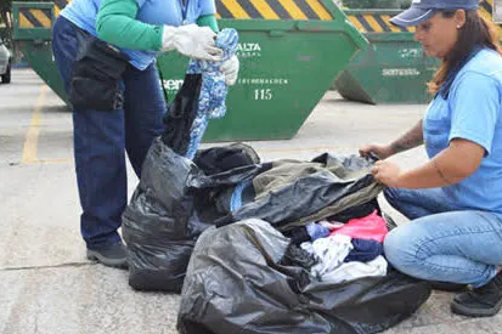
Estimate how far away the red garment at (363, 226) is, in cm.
255.1
